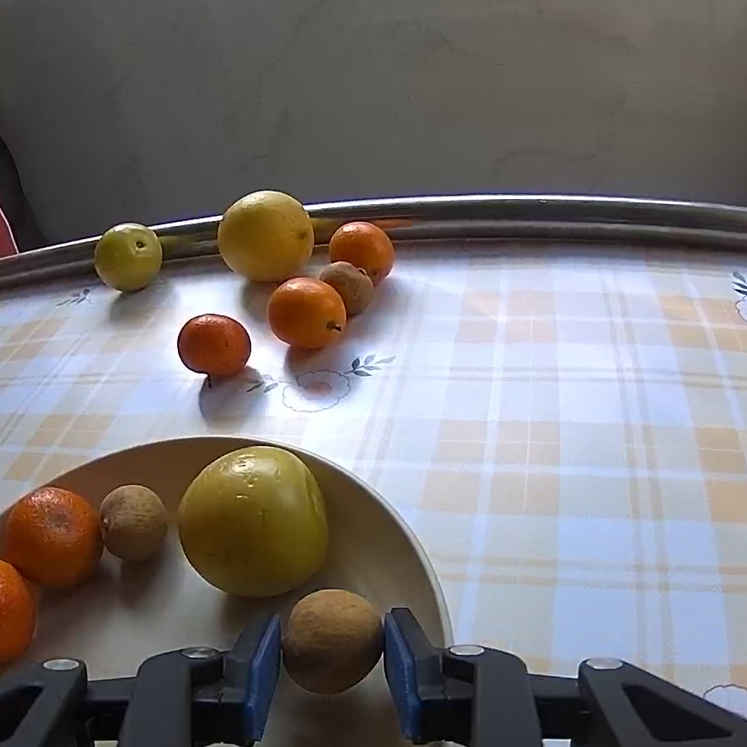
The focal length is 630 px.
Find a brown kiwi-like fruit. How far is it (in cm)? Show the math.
Pixel: (334, 640)
Edges: (332, 588), (332, 694)
Apparent size = 694 - 588 = 106 px
Physical size: about 2.5 cm
Distance = focal length * physical size / apparent size = 630 * 2.5 / 106 = 14.9 cm
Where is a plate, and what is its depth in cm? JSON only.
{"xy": [416, 562], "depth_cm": 17.3}
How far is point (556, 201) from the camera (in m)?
0.333
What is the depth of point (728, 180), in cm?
105.4
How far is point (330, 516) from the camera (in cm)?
20.6
